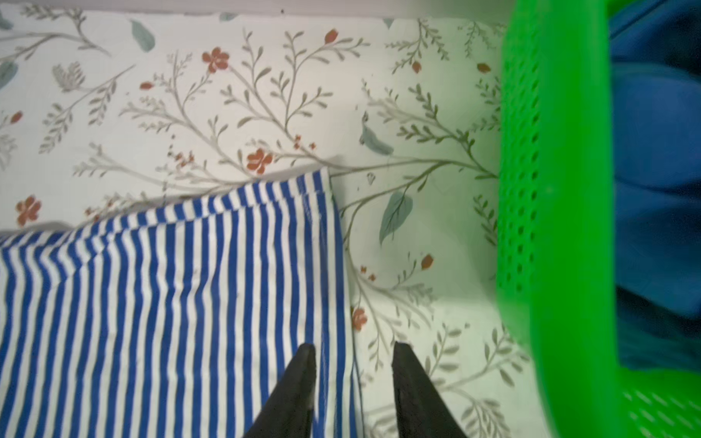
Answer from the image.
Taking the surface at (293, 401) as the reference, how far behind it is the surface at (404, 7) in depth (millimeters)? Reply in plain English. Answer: It's 109 millimetres deeper.
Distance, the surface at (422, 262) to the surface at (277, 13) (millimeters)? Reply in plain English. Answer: About 186 millimetres.
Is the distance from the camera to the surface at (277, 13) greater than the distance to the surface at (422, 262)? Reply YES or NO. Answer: YES
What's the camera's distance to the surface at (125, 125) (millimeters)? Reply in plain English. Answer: Somewhere near 169 millimetres.
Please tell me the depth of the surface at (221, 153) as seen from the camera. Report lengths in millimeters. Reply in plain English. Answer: About 164 millimetres.
